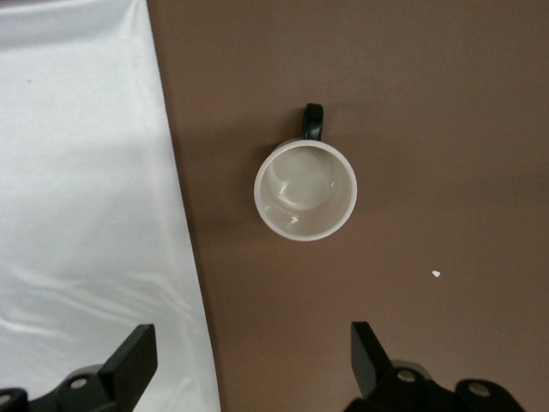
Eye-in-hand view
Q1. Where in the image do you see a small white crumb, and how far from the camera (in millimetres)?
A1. 436,274, 421 millimetres

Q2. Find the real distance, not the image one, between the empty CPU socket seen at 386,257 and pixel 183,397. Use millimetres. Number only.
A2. Not in frame

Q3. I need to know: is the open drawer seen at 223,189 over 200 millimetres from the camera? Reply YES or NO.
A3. Open drawer not visible

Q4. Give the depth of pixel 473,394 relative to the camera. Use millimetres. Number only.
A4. 94

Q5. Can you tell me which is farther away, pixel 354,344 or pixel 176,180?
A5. pixel 176,180

